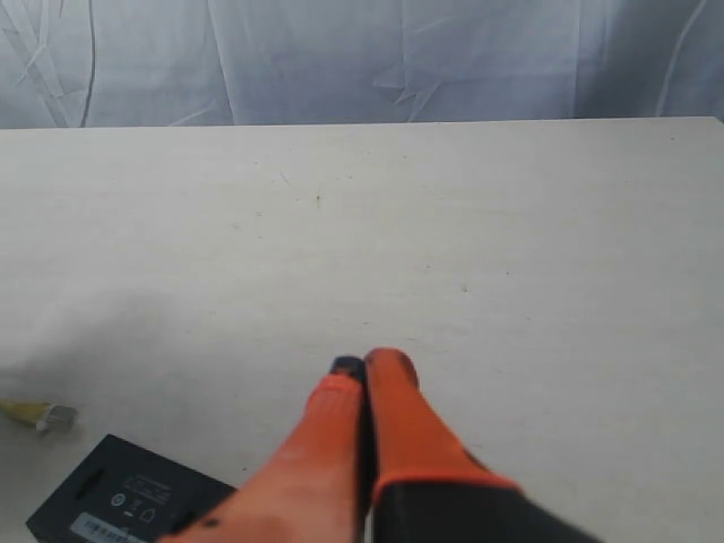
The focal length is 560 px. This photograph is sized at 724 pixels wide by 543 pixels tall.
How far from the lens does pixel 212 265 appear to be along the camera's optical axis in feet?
1.382

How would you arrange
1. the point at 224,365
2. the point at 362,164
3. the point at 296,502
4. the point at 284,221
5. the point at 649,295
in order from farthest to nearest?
1. the point at 362,164
2. the point at 284,221
3. the point at 649,295
4. the point at 224,365
5. the point at 296,502

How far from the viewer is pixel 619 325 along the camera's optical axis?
373mm

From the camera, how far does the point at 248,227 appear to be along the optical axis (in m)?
0.463

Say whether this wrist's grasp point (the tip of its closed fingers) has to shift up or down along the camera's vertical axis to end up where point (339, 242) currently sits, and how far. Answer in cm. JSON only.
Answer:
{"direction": "up", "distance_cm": 3.7}

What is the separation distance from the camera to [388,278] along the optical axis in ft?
1.348

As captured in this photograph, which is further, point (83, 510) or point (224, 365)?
point (224, 365)

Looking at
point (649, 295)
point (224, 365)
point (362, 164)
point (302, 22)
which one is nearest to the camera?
point (224, 365)

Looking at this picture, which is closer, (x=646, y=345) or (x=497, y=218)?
(x=646, y=345)

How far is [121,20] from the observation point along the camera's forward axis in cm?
70.1

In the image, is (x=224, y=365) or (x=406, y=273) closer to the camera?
(x=224, y=365)

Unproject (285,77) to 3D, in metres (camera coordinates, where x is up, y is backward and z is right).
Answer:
(0.219, -0.723, -0.099)

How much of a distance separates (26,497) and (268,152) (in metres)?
0.380

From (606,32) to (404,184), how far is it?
1.106 ft

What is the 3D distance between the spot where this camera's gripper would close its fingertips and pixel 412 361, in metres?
0.230

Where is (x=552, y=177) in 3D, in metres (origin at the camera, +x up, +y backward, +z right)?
(0.067, -0.536, 0.183)

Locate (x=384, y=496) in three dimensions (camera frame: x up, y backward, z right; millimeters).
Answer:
(-30, -69, 3)

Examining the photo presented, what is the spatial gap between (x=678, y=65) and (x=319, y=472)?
0.749 meters

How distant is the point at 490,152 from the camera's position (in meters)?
0.577

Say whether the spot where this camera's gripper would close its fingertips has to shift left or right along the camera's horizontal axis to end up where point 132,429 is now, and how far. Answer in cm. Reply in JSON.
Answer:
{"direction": "left", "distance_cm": 12.6}

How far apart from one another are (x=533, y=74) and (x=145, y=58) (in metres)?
0.494

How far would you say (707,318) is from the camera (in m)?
0.379

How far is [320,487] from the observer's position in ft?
0.230

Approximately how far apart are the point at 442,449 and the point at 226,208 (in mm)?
434

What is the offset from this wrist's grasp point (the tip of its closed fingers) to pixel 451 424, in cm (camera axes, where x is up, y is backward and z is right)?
(-6.4, -18.8, 4.8)

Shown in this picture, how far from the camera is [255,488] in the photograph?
71mm

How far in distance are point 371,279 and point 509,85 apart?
410 millimetres
